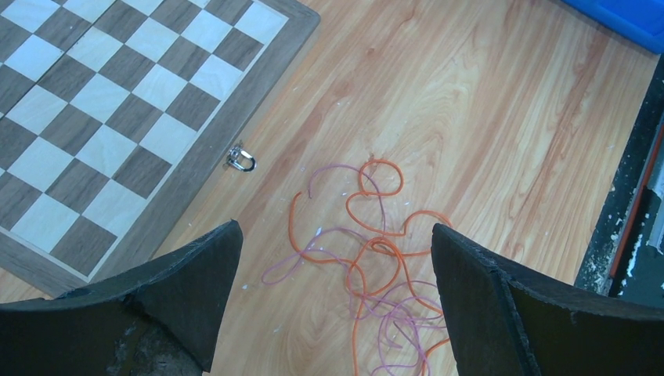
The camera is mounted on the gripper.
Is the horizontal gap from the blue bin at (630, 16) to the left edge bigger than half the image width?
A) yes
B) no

A

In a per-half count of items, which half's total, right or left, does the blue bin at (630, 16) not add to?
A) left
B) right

A

